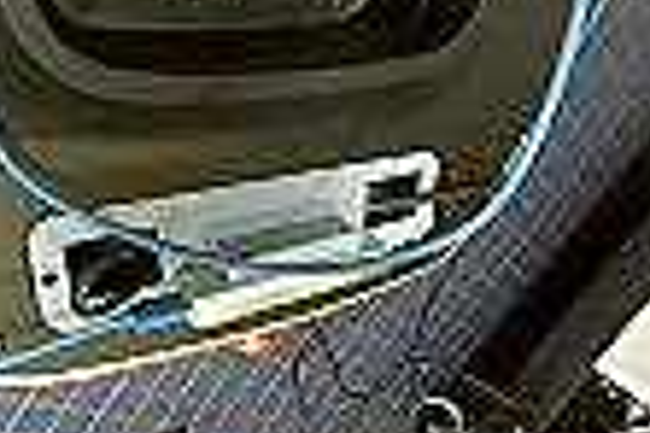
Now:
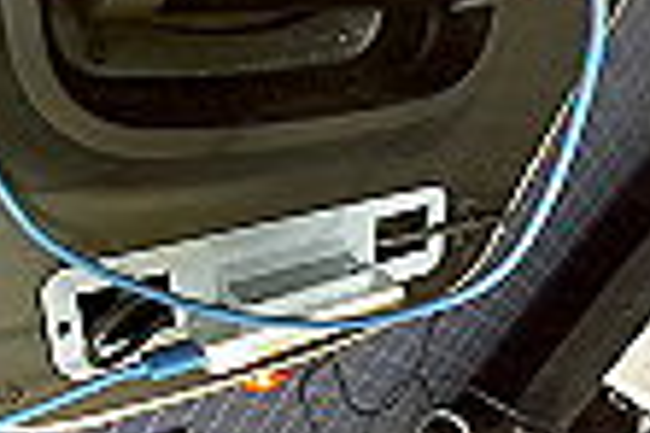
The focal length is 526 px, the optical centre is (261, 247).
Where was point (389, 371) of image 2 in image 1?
[383, 354]
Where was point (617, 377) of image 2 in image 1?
[608, 365]
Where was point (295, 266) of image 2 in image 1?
[284, 225]
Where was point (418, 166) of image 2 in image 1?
[411, 130]
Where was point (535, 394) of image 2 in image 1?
[527, 378]
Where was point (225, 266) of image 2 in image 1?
[213, 223]
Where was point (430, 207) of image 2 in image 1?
[423, 173]
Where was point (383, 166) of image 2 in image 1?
[375, 128]
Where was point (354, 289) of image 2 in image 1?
[342, 249]
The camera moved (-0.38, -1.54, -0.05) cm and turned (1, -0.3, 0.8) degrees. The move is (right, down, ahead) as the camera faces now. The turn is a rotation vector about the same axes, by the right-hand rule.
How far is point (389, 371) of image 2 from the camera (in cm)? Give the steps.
Match in image 1: (383, 354)
Lens distortion: small
Corrected for the turn = (383, 354) rotated by (-1, 0.3, -0.8) degrees = (388, 362)
Parallax in y = 362 − 371 = -9 px, too small to triangulate
Depth ≈ 93.1 cm
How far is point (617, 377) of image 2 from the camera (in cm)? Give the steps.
Match in image 1: (608, 365)
Lens distortion: small
Corrected for the turn = (608, 365) rotated by (-1, 0.3, -0.8) degrees = (615, 370)
Parallax in y = 370 − 377 = -7 px, too small to triangulate
Depth ≈ 84.7 cm
